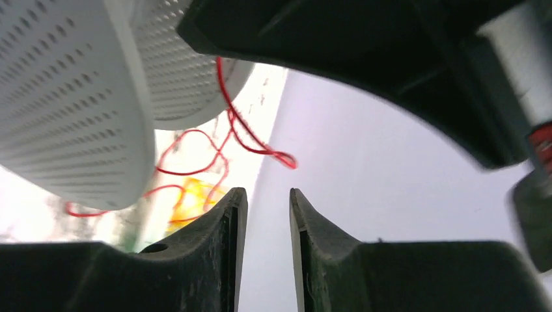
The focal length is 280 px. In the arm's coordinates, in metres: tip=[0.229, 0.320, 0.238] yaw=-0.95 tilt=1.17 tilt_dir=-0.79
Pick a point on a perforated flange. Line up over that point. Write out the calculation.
Perforated flange: at (189, 103)
Where the gripper would land: (5, 109)
Error right in the image ≈ 0.082 m
Error up in the image ≈ -0.017 m, ignoring height (the point only appears above the landing spot because of the viewpoint)
Image right, in the arm's axes = (cos(yaw), sin(yaw)) = (cos(-0.95), sin(-0.95)) = (0.582, -0.813)
Image up, in the arm's axes = (-sin(yaw), cos(yaw)) = (0.813, 0.582)
Move = error right × image right + error up × image up = 0.082 × (0.582, -0.813) + (-0.017) × (0.813, 0.582) = (0.034, -0.077) m
New position = tip + move = (0.229, 0.320) + (0.034, -0.077) = (0.263, 0.243) m
Distance to move = √(0.034² + (-0.077)²) = 0.084 m
Already lined up (within 0.02 m)? 0.084 ≥ 0.02, so no
